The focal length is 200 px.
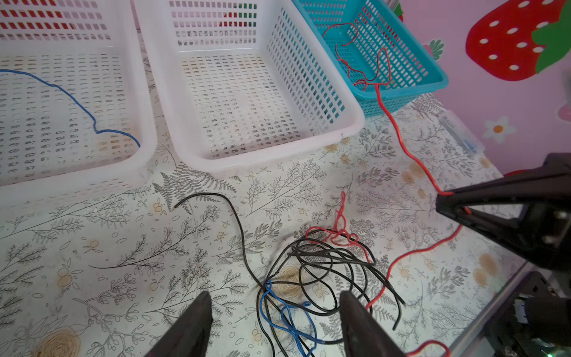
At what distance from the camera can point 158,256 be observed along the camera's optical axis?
259 mm

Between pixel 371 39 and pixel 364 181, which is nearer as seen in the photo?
pixel 364 181

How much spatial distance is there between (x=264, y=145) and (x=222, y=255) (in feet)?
0.60

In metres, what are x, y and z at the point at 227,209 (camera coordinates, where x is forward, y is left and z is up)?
(0.303, 0.076, -0.032)

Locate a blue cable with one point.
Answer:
(77, 102)

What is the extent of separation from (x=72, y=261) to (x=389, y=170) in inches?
20.49

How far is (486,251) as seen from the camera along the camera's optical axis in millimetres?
387

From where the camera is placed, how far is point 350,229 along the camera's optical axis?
337 mm

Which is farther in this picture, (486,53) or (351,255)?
(486,53)

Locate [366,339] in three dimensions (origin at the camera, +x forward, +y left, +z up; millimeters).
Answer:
(66, -30, -47)

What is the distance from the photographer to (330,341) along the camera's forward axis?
0.26 metres

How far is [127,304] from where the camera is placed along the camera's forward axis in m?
0.23

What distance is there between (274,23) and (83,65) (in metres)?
0.35

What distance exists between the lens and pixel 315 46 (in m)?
0.34

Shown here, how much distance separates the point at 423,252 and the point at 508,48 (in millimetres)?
515

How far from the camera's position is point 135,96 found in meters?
0.22

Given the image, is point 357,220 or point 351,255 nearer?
point 351,255

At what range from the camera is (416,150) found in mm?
457
